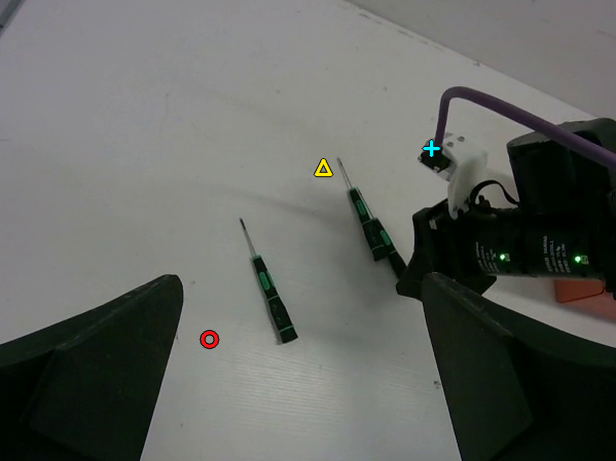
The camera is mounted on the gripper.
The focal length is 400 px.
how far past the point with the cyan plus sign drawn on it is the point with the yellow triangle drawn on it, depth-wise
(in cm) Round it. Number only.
16
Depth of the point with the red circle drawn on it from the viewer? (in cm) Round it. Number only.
39
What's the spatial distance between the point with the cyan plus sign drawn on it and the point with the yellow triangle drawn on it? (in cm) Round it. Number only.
18
